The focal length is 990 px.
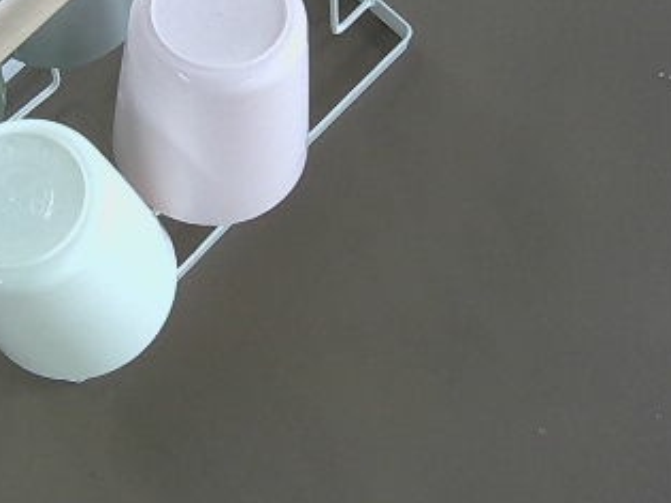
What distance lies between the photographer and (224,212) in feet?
1.177

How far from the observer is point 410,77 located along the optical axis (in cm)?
48.0

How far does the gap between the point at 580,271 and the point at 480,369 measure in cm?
6.6

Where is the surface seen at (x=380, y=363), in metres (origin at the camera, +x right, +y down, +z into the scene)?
(0.019, 0.049, 0.451)

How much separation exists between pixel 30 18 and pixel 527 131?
0.873 ft

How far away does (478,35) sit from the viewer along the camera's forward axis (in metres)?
0.488

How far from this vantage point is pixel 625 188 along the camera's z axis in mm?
479

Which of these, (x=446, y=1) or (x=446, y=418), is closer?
(x=446, y=418)

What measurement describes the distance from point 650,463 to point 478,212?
13.0 cm

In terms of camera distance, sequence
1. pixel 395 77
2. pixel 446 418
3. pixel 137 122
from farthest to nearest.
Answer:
pixel 395 77 > pixel 446 418 > pixel 137 122

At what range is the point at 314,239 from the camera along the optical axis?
0.460 m

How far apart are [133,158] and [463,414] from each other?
0.639ft

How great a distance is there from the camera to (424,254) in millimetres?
463

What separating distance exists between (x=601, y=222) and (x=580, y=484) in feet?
0.385

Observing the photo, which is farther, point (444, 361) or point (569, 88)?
point (569, 88)

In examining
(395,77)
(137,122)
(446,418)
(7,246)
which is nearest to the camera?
(7,246)

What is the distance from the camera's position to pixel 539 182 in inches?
18.73

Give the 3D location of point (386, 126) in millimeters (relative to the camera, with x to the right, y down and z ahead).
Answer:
(24, -59, 474)

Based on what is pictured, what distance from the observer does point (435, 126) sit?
47.6cm

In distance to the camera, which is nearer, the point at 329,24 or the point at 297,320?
the point at 297,320

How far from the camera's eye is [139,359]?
44.1 centimetres

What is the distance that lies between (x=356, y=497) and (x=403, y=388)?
2.00 inches

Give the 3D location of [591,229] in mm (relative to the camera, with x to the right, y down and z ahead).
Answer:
(117, -11, 474)
